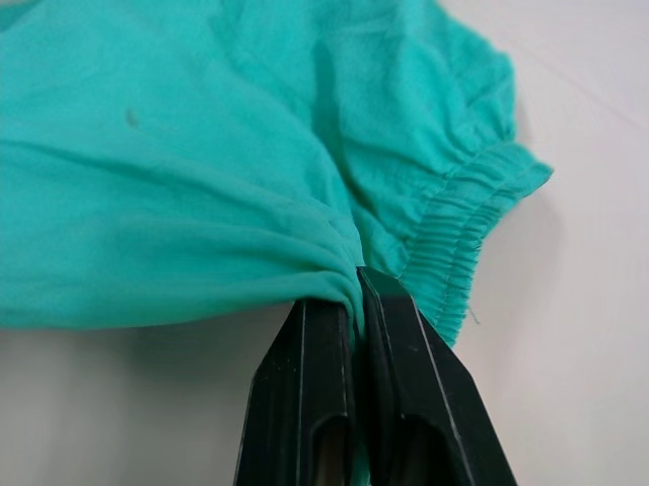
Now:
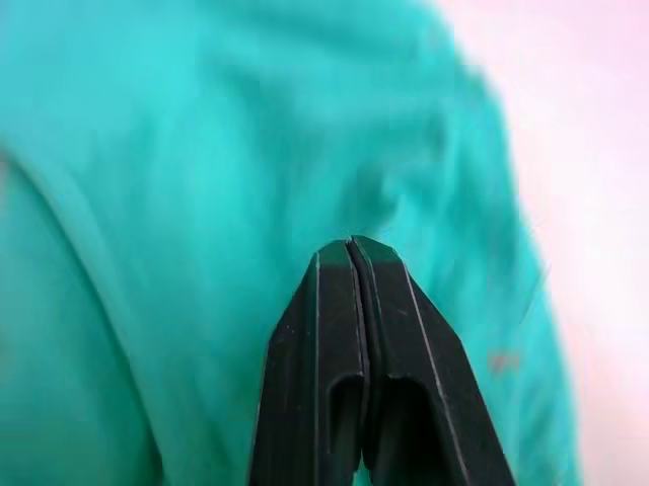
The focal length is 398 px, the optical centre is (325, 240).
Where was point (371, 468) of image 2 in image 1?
on the gripper
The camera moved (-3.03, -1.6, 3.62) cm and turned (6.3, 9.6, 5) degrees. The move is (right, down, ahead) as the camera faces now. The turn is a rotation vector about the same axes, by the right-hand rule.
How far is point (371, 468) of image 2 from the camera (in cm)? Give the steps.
In image 1: it moves with the camera, so can't triangulate
Estimated depth ~ 6.7 cm
